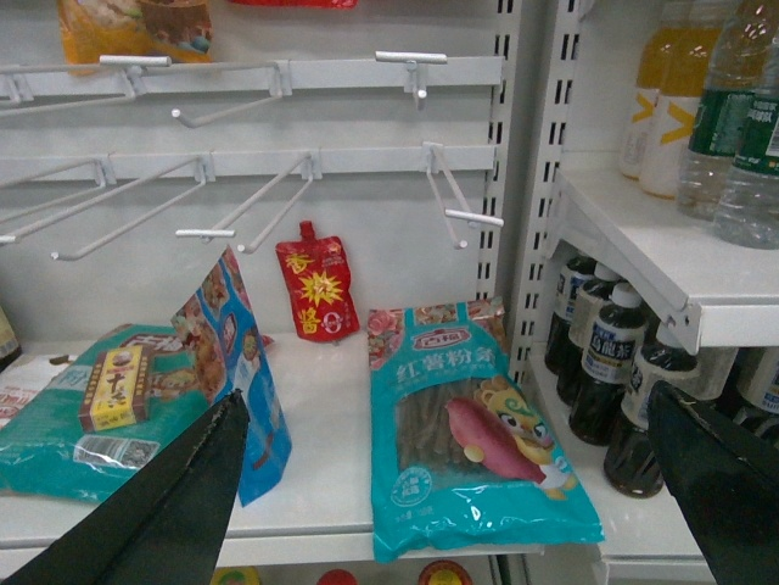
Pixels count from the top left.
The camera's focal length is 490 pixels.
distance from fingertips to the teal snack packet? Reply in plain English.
Right now, the teal snack packet is 41.3 centimetres from the gripper tips.
